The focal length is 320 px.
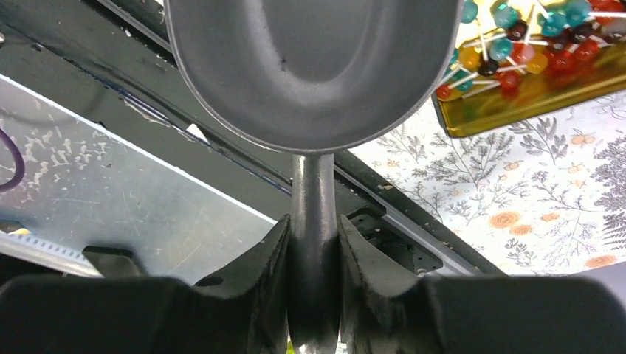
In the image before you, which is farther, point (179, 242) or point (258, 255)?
point (179, 242)

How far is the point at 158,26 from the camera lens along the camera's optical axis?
25.8 cm

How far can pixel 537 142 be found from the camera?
321 mm

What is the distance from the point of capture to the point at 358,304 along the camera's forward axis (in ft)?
0.229

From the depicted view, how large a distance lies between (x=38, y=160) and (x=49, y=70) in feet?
0.496

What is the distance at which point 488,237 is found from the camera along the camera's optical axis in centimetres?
45.8

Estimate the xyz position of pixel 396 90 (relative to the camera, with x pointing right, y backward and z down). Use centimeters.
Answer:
(2.6, -10.4, -3.0)

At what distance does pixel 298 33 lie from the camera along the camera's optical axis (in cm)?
12.0

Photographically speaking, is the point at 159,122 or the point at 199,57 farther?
the point at 159,122

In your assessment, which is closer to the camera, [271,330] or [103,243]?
[271,330]

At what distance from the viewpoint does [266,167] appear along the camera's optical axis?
0.368m

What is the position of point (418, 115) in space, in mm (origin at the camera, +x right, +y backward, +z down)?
(97, -303, -62)

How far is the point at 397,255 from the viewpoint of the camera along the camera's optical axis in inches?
17.30

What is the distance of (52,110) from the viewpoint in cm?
31.6

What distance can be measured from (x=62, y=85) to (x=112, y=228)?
264 millimetres

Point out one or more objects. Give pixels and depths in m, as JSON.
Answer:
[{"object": "grey metal scoop", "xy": [310, 66], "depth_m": 0.122}, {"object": "gold tin", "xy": [517, 110], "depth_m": 0.242}]

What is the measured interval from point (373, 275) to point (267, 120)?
6.3 cm

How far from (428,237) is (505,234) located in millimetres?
105
